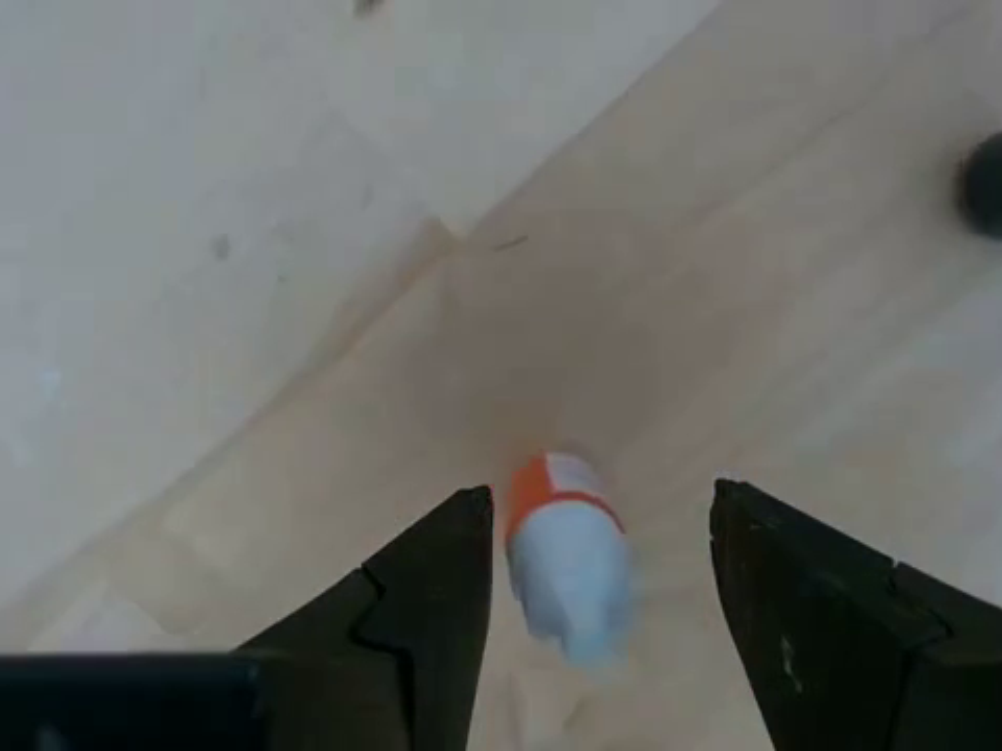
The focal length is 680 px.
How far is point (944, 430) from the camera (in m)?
0.126
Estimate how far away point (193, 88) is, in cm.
10.9
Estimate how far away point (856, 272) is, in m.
0.120
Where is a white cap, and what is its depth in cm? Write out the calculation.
Position in the image: (560, 562)
Edges: (558, 504), (588, 664)
Apparent span = √((588 − 558)² + (664 − 504)²) = 163 px
Actual span ≈ 2.2 cm
Distance = focal length × actual span / apparent span = 680 × 2.2 / 163 = 9.2 cm
